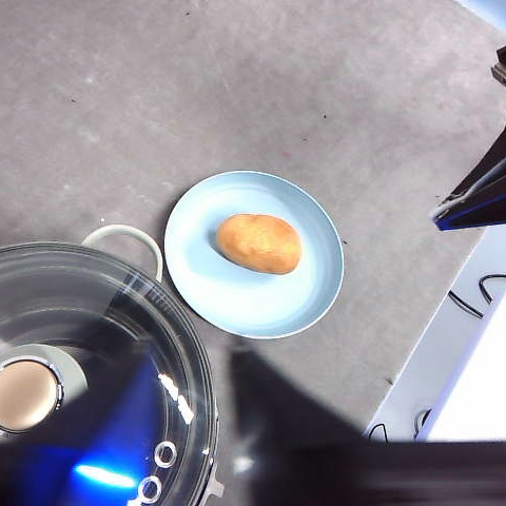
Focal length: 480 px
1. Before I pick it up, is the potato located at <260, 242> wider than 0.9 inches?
yes
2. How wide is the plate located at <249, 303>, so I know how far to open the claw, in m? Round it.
~0.20 meters
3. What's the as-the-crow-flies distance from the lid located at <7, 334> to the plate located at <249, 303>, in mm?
~247 millimeters
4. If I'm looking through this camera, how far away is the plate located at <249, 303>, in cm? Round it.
~51 centimeters
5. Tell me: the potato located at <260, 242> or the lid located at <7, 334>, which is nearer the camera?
the lid
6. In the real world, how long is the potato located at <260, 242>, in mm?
~87 millimeters
